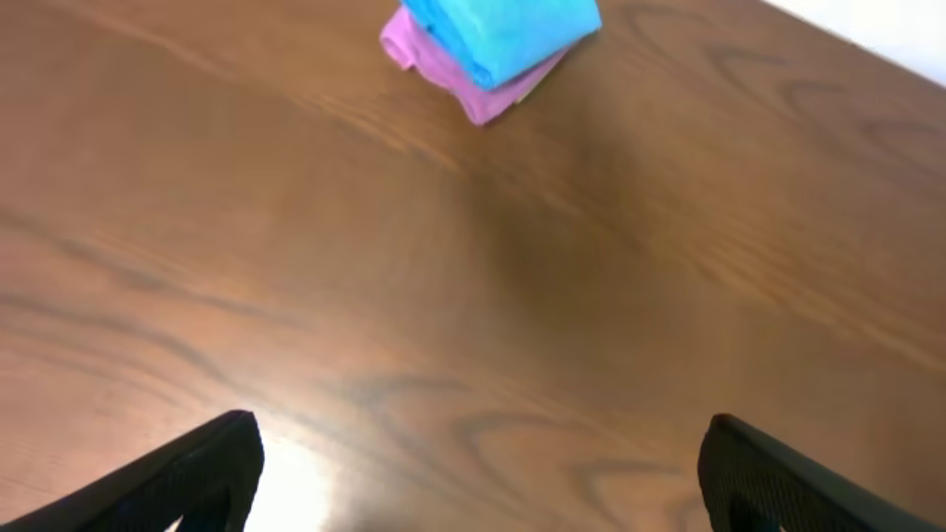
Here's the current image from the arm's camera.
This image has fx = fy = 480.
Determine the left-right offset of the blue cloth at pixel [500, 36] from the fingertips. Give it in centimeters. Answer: Right: 2.0 cm.
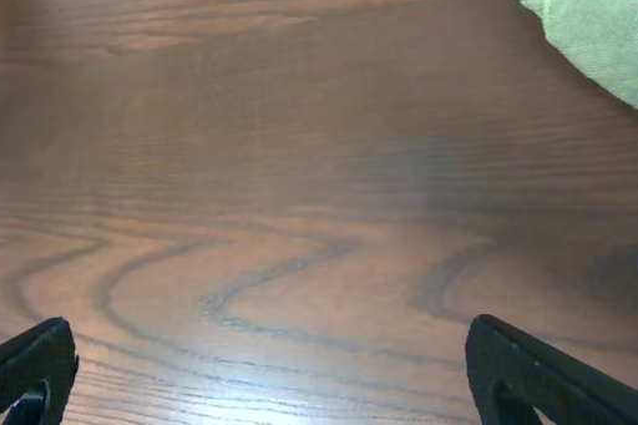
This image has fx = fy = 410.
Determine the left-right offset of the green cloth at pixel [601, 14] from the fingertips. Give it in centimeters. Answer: Right: 19.1 cm.
